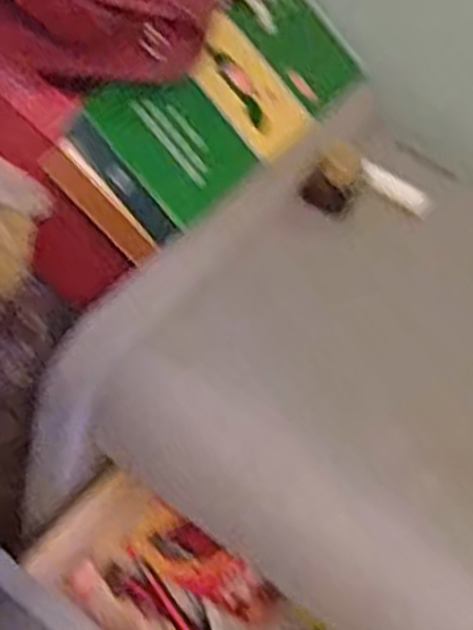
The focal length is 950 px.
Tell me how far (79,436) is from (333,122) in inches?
13.20

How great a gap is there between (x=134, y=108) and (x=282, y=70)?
0.519 feet

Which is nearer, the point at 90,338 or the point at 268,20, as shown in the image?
the point at 90,338

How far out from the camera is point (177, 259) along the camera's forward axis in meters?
0.623

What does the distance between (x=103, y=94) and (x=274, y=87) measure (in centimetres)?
16.2

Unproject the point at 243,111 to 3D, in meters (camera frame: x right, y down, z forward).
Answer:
(0.005, -0.153, 0.716)

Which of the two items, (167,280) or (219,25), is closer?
(167,280)

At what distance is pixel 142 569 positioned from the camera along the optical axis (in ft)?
2.230

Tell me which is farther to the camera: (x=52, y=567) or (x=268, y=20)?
(x=268, y=20)

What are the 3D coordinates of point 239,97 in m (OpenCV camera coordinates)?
(0.002, -0.164, 0.718)

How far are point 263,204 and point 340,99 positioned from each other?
158 mm

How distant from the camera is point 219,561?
2.229ft

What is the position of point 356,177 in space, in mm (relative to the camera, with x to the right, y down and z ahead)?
(87, -102, 713)

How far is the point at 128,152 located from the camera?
657 millimetres

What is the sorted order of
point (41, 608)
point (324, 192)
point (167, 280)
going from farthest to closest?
point (324, 192)
point (167, 280)
point (41, 608)

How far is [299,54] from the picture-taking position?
2.540 ft

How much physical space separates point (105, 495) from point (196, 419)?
90 mm

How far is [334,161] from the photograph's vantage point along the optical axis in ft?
2.326

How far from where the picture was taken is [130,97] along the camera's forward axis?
2.121ft

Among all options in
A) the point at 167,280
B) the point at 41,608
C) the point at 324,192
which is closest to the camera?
the point at 41,608

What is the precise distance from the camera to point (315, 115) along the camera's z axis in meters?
0.766

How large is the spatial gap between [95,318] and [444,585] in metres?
0.260

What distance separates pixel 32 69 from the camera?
64.3 cm
